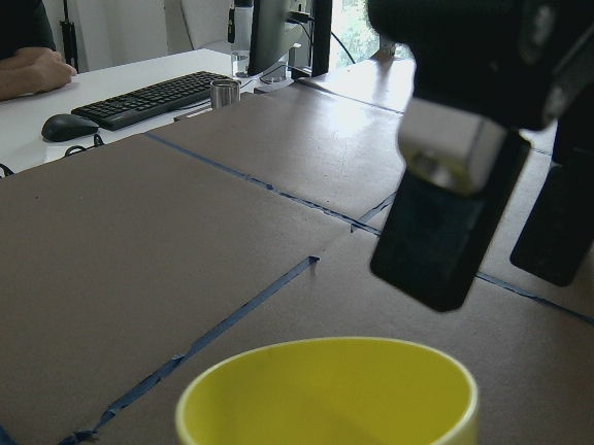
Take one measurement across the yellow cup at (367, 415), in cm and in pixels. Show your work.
Actual size ≈ 8.0 cm
Opposite edges: (175, 415), (476, 415)
Size in pixels = 476 - 175 = 301 px
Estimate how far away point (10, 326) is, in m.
0.399
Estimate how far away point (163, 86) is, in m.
1.210
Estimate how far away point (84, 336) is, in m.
0.393
